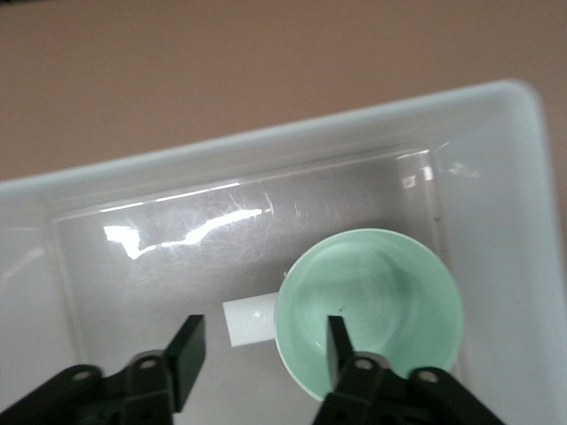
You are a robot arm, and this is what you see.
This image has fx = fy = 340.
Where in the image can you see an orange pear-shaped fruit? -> no orange pear-shaped fruit in this image
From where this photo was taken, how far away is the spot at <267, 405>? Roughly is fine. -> 27 cm
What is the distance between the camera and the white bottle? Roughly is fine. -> no white bottle in this image
